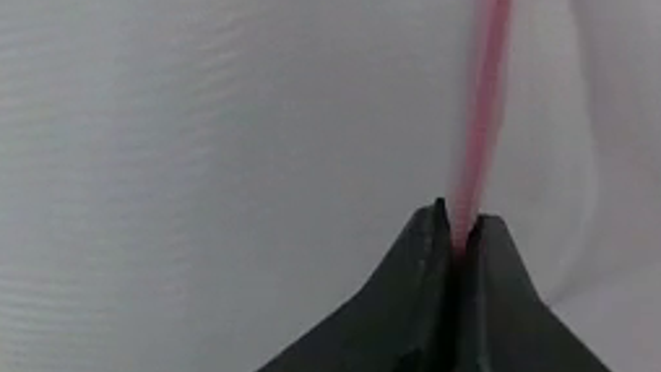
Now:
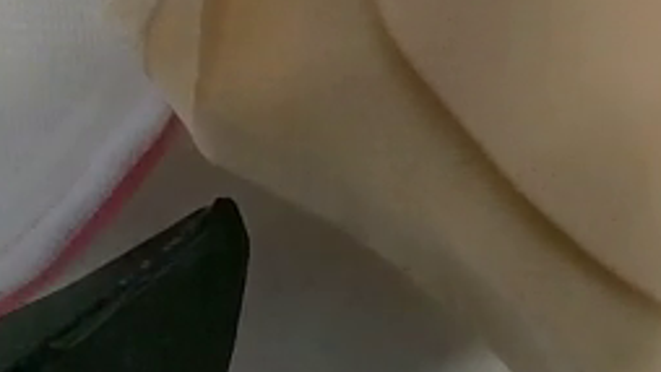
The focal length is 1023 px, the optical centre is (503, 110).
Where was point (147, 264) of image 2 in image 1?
on the gripper
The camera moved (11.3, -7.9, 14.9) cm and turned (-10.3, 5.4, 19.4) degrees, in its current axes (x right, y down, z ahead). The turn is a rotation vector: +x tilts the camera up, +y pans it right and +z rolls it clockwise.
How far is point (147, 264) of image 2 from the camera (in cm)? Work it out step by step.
Same point in image 1: it moves with the camera, so can't triangulate
Estimated depth ≈ 11.9 cm
